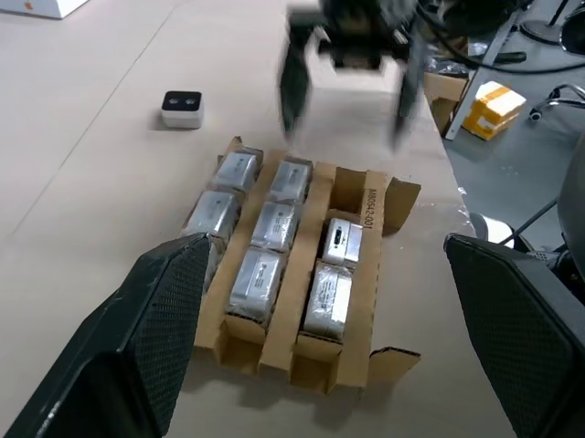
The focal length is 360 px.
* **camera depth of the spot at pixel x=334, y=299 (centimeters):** 21.8
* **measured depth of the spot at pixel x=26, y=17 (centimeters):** 52.2
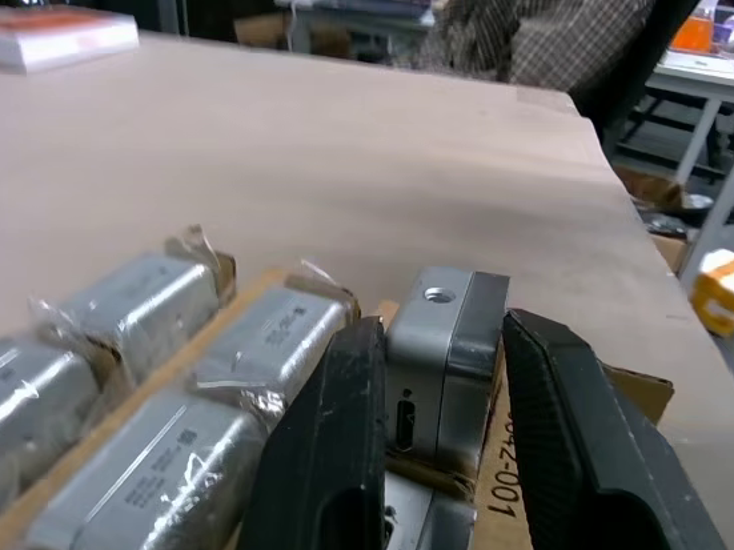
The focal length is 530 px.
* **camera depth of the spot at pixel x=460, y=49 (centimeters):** 91.3
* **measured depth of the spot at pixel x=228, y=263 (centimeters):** 17.4
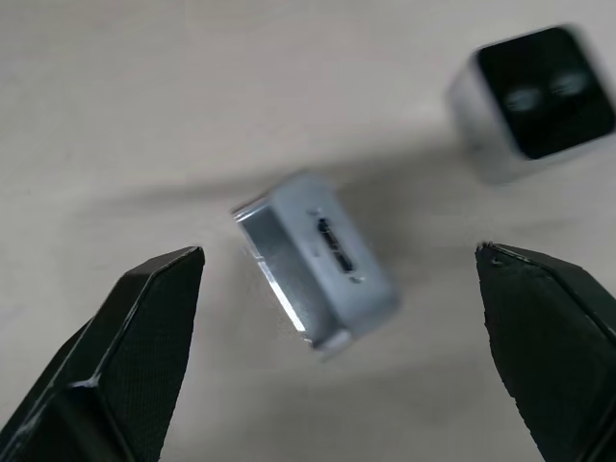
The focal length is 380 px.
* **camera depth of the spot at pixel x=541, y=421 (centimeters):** 7.1
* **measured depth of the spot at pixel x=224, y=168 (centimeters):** 13.1
